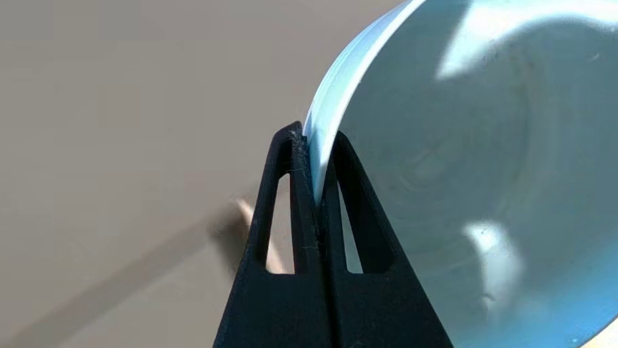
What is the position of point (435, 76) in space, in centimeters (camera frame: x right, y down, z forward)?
(4.5, -3.5, 16.3)

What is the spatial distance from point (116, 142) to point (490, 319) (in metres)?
0.20

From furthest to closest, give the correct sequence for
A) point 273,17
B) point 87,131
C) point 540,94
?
point 273,17 → point 87,131 → point 540,94

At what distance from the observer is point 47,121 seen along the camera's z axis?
0.21 metres

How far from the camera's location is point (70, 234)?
21.6 centimetres

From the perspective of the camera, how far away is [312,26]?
1.227ft

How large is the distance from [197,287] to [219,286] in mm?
18

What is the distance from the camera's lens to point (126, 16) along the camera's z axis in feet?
0.82

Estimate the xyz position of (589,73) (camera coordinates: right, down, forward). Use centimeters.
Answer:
(10.1, -3.6, 16.6)

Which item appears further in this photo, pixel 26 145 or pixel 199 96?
pixel 199 96

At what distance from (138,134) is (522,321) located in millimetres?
211

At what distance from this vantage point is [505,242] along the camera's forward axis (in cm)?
19.3

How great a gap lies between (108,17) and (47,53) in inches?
1.68

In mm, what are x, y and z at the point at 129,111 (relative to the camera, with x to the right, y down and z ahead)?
(-104, -36, 246)

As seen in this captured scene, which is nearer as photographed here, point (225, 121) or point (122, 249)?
point (122, 249)

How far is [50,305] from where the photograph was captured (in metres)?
0.21

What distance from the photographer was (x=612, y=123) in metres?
0.17

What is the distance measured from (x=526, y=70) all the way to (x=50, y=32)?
0.22 meters

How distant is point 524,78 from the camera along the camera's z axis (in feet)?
0.55

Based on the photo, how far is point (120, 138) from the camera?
0.24 meters

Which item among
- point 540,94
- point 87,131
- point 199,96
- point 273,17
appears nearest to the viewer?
point 540,94

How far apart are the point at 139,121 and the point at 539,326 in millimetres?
220

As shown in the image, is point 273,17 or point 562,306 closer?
point 562,306
